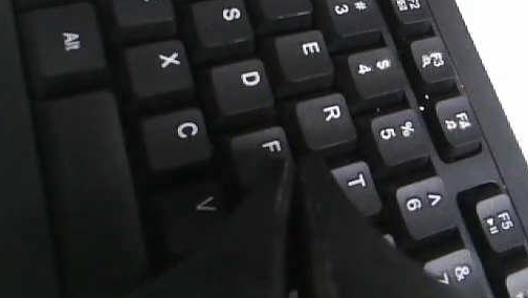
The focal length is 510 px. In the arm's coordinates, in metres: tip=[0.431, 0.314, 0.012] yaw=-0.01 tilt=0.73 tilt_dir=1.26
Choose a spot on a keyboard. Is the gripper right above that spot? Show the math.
Keyboard: at (174, 13)
Where the gripper would land: (287, 225)
Offset right in the picture ≈ -0.032 m
Offset up in the picture ≈ 0.055 m
Picture right, in the arm's axes = (cos(yaw), sin(yaw)) = (cos(-0.01), sin(-0.01)) = (1.000, -0.010)
Picture up, in the arm's axes = (-sin(yaw), cos(yaw)) = (0.010, 1.000)
Move = offset right * picture right + offset up * picture up = -0.032 * (1.000, -0.010) + 0.055 * (0.010, 1.000) = (-0.031, 0.055) m
Target = tip + move = (0.431, 0.314) + (-0.031, 0.055) = (0.400, 0.369) m
Distance to move = sqrt((-0.031)^2 + 0.055^2) = 0.063 m
Lined up (within 0.02 m)? 0.063 >= 0.02, so no
